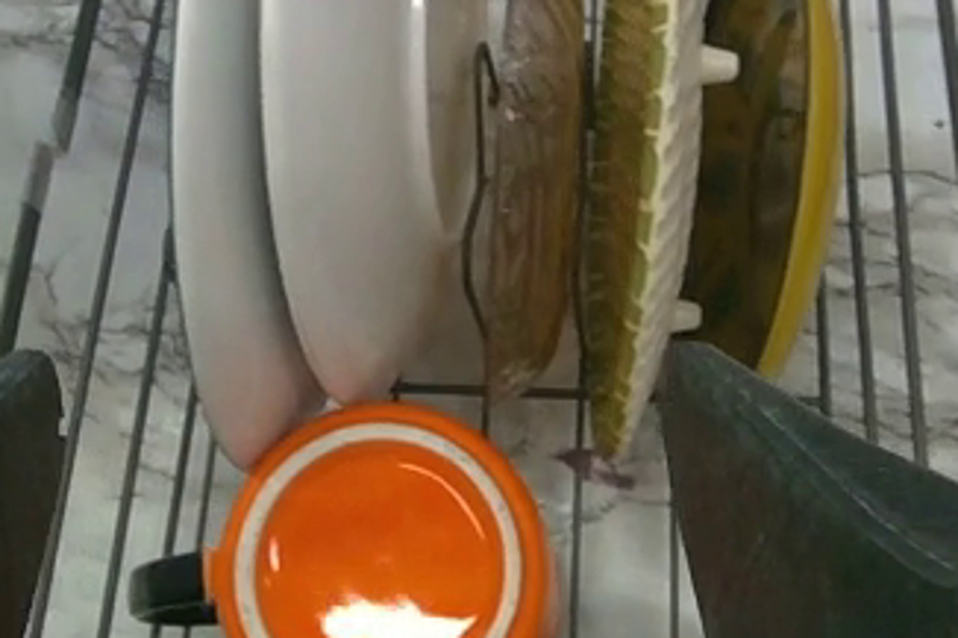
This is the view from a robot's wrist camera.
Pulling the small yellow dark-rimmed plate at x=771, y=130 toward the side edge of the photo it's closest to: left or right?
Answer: right
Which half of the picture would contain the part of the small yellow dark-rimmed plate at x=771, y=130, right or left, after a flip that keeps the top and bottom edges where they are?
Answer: left
